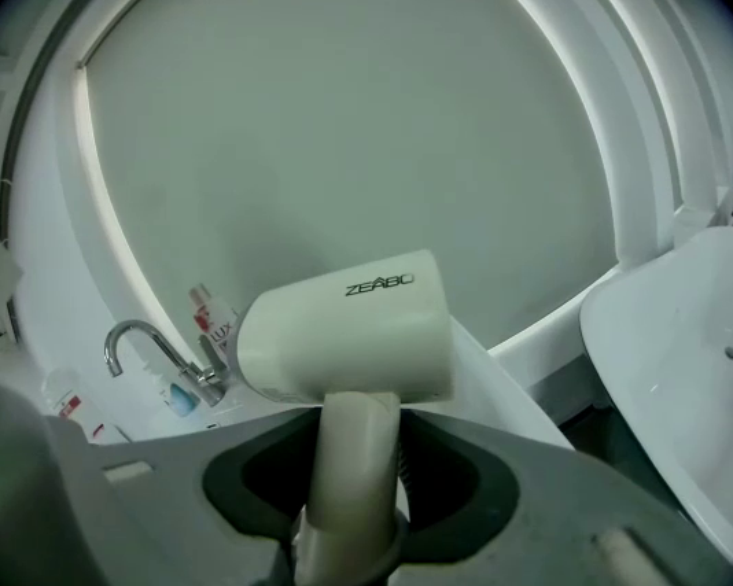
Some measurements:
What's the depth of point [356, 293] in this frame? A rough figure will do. Depth: 9 cm.
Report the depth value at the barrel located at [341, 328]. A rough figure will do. Maybe 8 cm.
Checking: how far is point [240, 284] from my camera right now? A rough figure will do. It's roughly 50 cm from the lens.
